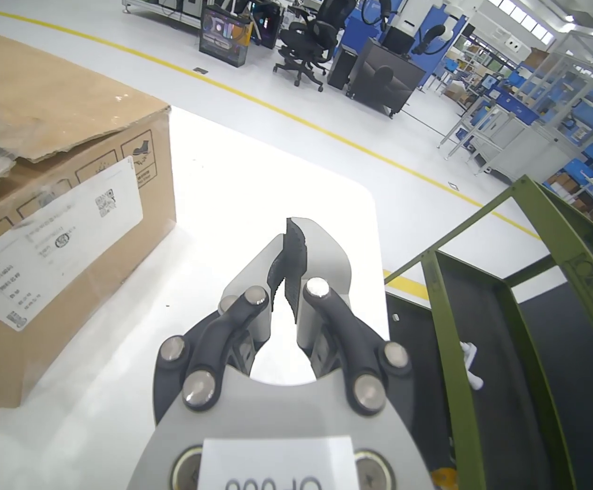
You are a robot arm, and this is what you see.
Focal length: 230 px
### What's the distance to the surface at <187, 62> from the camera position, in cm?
around 191.7 cm

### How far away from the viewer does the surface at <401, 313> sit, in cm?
around 101.6 cm

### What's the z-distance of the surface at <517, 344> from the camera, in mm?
around 698 mm

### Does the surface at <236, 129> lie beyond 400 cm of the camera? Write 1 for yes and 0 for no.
0

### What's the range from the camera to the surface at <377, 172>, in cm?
around 197.5 cm

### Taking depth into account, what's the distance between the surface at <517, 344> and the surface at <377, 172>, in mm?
around 1596 mm

